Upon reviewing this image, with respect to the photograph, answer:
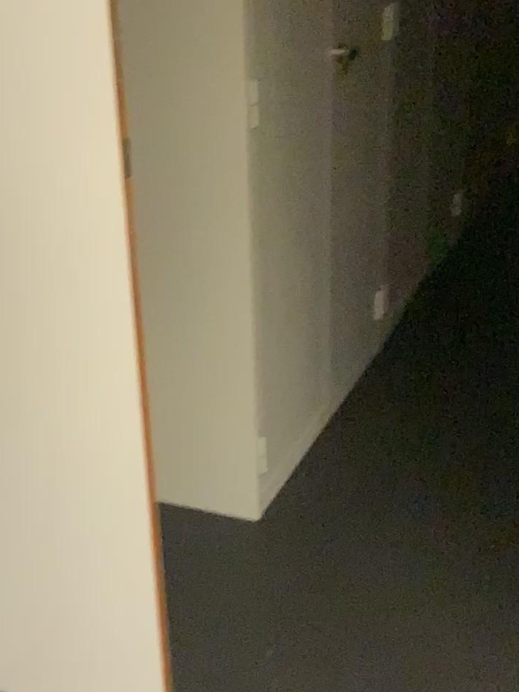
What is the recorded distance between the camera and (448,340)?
357 cm

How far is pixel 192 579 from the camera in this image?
8.06 feet

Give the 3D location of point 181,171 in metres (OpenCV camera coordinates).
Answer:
(-0.16, -0.36, 2.38)

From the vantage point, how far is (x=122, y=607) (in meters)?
1.94

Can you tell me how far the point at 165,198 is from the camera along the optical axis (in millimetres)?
2425

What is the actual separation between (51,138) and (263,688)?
43.4 inches

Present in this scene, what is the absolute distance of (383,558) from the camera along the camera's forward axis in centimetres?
253

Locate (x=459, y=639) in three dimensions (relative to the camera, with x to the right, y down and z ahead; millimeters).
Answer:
(387, 570, 2270)

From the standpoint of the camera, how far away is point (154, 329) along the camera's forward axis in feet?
8.44

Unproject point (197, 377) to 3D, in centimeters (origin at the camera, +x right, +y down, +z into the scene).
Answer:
(-14, 7, 257)

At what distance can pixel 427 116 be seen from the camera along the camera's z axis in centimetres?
382

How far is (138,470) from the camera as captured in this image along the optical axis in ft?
6.02

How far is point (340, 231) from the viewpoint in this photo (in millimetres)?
3020
